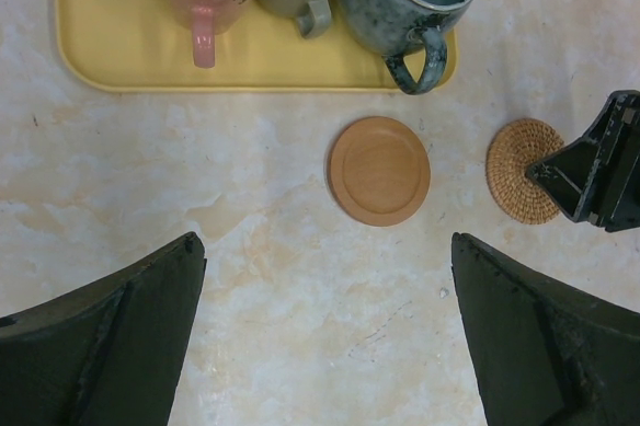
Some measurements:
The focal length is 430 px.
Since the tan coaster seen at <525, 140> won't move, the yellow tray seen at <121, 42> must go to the right in the image to meet it.
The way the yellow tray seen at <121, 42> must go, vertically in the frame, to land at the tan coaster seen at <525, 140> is down.
